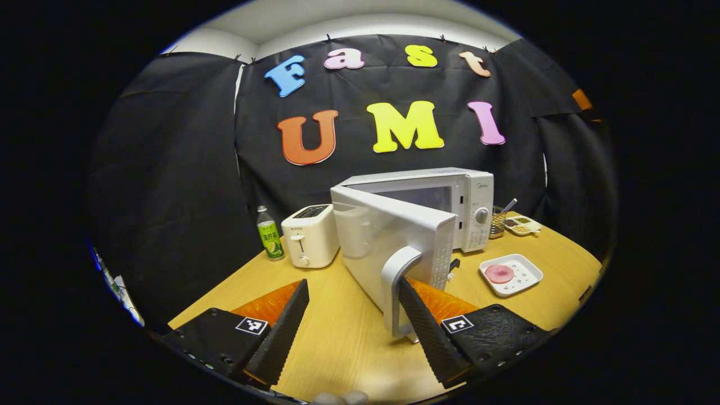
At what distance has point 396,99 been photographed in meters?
0.74

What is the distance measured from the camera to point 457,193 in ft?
1.35

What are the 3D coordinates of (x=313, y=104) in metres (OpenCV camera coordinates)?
(-0.227, -0.570, 0.752)

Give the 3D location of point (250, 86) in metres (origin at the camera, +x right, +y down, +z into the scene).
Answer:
(-0.626, -0.776, 0.667)

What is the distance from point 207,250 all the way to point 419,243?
89.2 centimetres

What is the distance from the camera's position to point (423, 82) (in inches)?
27.47

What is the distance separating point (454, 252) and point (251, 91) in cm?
126.7

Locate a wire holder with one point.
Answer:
(497, 222)

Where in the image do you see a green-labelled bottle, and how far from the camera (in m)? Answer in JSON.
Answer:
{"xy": [271, 234], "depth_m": 0.495}

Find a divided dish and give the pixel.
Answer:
(522, 223)

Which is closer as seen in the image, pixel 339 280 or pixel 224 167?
pixel 339 280

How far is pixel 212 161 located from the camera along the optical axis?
0.61 metres

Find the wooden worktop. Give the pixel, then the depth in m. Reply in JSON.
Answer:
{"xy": [337, 337], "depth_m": 0.224}

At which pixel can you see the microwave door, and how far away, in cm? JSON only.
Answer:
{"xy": [387, 247], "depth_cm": 19.9}

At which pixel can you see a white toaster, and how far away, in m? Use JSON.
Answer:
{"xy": [309, 234], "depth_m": 0.441}

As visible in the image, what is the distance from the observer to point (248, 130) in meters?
0.72

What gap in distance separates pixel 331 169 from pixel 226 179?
52.5 cm

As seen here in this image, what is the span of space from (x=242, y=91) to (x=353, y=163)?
843 mm

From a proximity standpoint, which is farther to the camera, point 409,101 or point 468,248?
point 409,101

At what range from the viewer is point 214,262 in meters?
0.61

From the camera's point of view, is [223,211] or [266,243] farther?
[223,211]

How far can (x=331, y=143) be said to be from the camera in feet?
2.58

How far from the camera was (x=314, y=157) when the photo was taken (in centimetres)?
79.4
